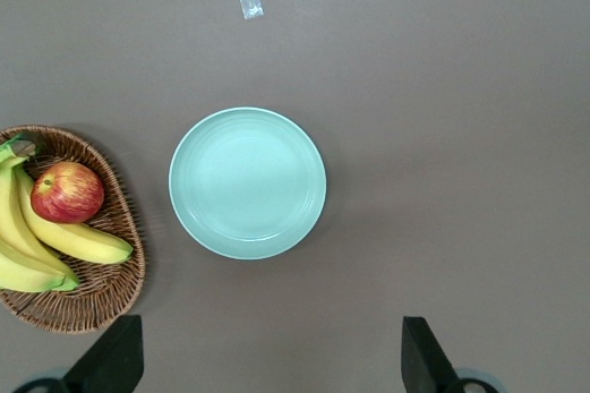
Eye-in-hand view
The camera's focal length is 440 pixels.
Operator: Dragging the red-yellow apple to the right in the image: away from the centre or toward the centre?
Robot: toward the centre
Operator: To centre the red-yellow apple in the photo, should the camera be panned right or left?
Robot: left
